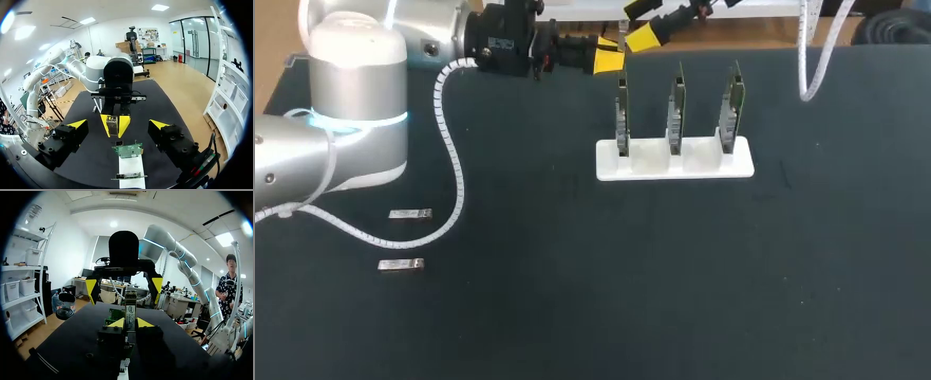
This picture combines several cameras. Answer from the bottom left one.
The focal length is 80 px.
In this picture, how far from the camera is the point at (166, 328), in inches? Roughly 17.1 inches from the viewpoint.
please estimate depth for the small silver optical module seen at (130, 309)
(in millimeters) Its depth is about 110 millimeters.
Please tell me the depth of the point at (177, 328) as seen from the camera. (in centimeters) Estimated at 43.1 centimeters.
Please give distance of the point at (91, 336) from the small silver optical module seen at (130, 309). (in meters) That's roughly 0.291 meters.
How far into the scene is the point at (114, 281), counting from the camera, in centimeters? 293.5 centimeters or so.
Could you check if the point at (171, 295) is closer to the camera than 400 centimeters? Yes.
